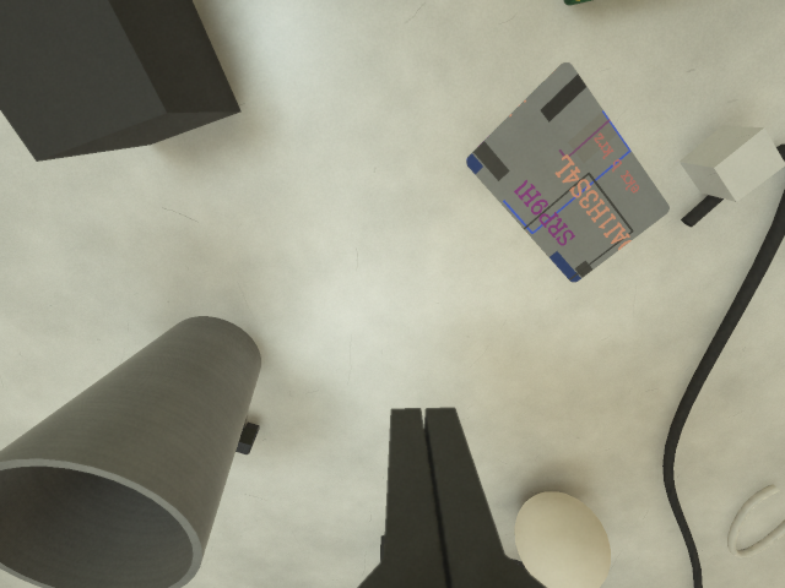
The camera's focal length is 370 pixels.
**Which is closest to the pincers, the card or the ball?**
The card.

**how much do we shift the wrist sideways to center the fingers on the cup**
Left by 3.4 in.

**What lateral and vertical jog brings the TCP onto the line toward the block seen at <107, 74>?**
Left by 3.3 in; up by 3.3 in.

